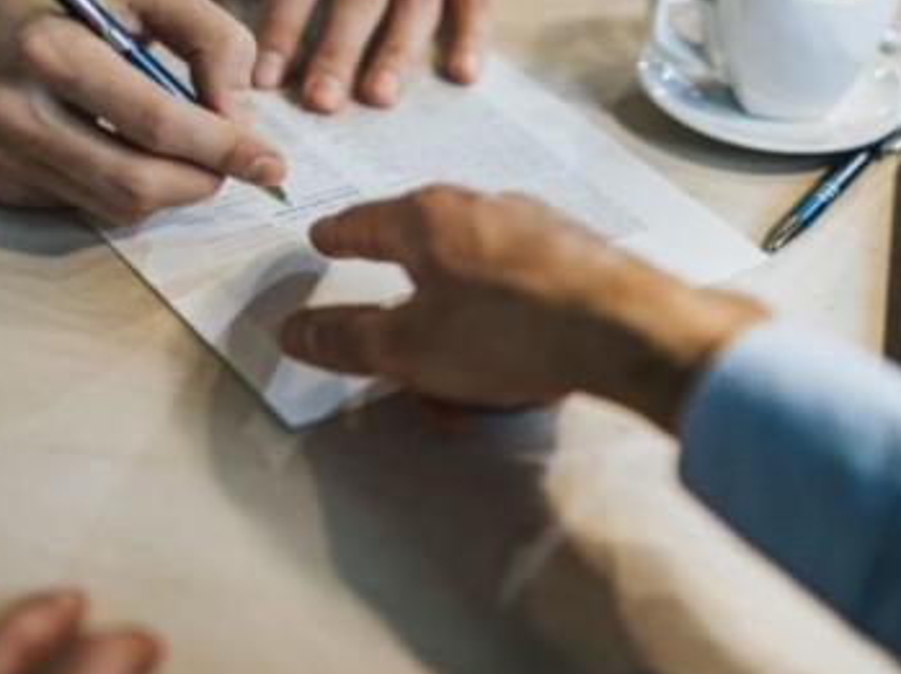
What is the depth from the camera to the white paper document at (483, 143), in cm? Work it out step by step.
Opposite edges: (108, 233), (762, 258)
True span parallel to the image plane: about 34.4 cm
Span in the image = sqrt((762 - 108)^2 + (258 - 233)^2) = 654 px
Focal length: about 1500 px
Depth = focal length * true span / span in the image = 1500 * 34.4 / 654 = 78.9 cm
